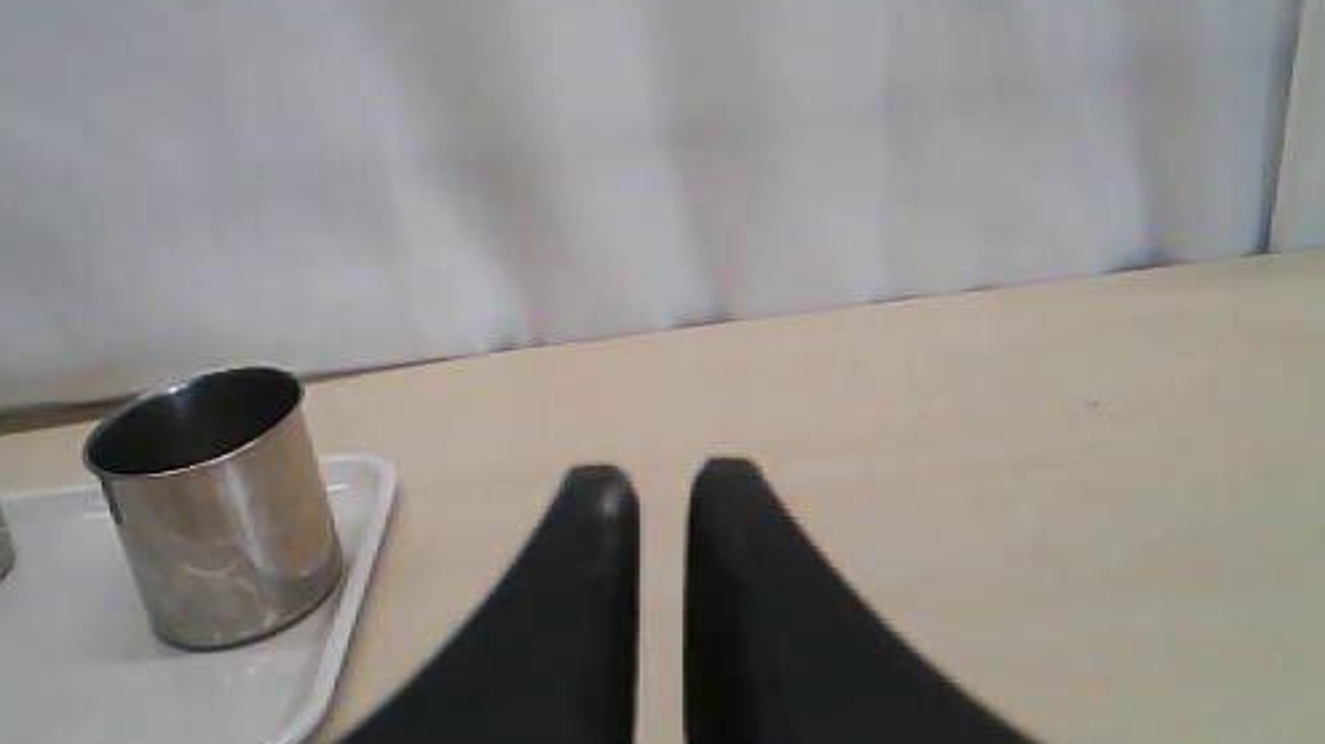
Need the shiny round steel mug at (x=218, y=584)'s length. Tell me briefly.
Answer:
In real life, the shiny round steel mug at (x=218, y=584) is about 110 mm long.
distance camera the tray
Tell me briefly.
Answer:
The tray is at a depth of 499 mm.
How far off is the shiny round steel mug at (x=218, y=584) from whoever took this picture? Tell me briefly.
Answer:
Looking through the camera, the shiny round steel mug at (x=218, y=584) is about 502 mm away.
